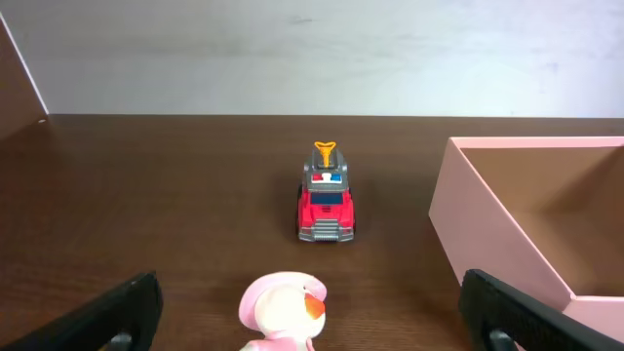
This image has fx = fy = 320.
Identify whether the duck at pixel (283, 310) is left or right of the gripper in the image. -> The answer is left.
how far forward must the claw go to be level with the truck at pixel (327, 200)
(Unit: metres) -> The truck at pixel (327, 200): 0.207 m.
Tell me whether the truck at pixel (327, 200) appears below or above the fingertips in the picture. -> In the picture, the truck at pixel (327, 200) is above the fingertips.
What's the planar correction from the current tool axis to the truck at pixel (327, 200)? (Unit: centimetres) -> It's 1.4 cm to the right and 9.1 cm down in the gripper's frame.
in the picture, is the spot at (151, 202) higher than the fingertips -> Yes.
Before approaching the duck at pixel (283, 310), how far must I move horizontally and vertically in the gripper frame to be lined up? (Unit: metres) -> In the gripper frame, pointing the fingers straight at the duck at pixel (283, 310) calls for a shift of 0.021 m to the left and 0.116 m down.
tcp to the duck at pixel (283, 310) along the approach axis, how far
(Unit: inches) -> 3.6 in.
